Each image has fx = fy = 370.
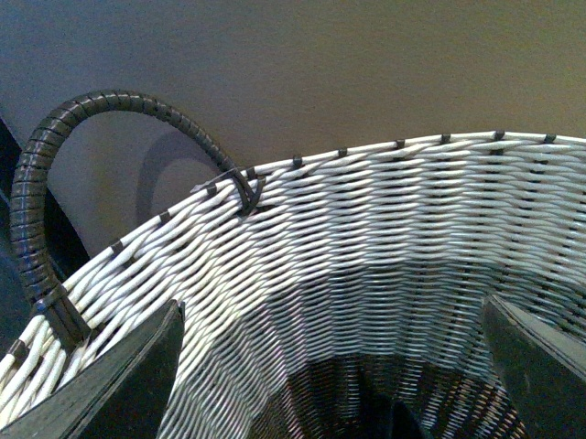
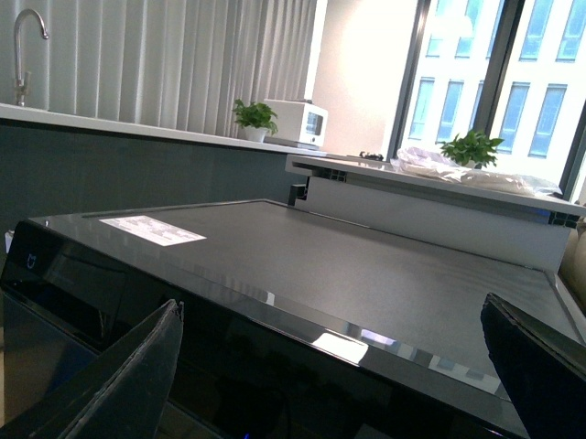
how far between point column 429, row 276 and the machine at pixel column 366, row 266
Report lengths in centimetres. 9.0
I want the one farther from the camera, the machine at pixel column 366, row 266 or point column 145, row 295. machine at pixel column 366, row 266
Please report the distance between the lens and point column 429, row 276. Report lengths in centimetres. 49.9
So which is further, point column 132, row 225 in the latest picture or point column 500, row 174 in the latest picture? point column 500, row 174 in the latest picture
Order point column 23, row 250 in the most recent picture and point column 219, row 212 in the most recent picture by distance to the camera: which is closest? point column 23, row 250 in the most recent picture
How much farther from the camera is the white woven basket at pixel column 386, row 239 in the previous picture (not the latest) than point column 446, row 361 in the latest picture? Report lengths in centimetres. 4.5
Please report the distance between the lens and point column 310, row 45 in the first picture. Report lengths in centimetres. 23.7
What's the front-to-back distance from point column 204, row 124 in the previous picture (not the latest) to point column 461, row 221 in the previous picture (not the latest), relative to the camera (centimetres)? 5.9
